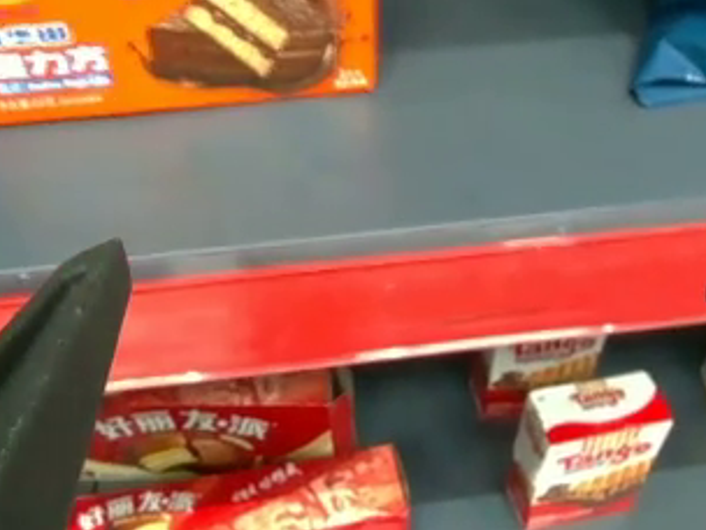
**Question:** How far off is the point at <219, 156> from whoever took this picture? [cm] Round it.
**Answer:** 33 cm

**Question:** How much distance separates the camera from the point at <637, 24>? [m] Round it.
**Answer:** 0.40 m

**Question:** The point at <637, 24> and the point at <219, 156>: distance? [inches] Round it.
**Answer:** 9 in

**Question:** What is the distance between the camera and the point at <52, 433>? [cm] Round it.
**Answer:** 10 cm

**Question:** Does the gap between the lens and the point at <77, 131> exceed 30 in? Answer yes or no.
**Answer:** no

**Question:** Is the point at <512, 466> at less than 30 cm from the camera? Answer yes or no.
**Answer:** no

